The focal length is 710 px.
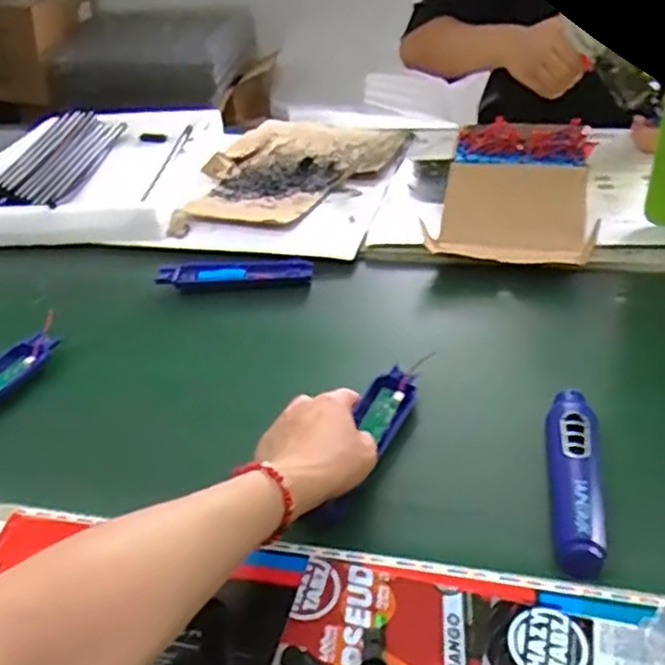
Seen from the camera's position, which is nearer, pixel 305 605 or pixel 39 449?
pixel 305 605

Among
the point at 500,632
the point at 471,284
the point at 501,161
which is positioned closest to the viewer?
the point at 500,632

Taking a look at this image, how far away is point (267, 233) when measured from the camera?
86.5 cm

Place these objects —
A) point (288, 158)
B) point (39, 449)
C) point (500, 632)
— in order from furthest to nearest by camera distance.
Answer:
point (288, 158), point (39, 449), point (500, 632)

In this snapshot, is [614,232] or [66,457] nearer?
[66,457]

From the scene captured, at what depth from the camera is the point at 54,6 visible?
2528 mm

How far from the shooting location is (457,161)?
88.6 centimetres

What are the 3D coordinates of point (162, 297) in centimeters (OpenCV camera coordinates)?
(-18.5, -3.8, 76.7)

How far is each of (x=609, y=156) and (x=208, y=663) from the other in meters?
0.88

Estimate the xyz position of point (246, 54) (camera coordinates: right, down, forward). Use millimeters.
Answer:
(-305, -984, 2493)

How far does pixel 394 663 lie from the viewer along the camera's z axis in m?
0.40

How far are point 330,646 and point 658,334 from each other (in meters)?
0.47

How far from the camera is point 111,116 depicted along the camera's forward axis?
1157mm

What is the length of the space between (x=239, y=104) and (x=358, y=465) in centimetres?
220.7

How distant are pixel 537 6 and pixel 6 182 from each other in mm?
784

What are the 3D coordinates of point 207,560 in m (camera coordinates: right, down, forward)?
(-0.064, 0.116, 0.360)

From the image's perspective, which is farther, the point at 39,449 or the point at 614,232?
the point at 614,232

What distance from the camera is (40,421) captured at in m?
0.64

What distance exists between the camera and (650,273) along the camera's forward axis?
0.76m

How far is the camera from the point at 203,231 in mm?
892

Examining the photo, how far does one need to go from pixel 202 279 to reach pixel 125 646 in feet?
1.66

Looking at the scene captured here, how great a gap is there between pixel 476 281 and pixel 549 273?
7.8 centimetres

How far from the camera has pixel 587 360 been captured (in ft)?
2.27
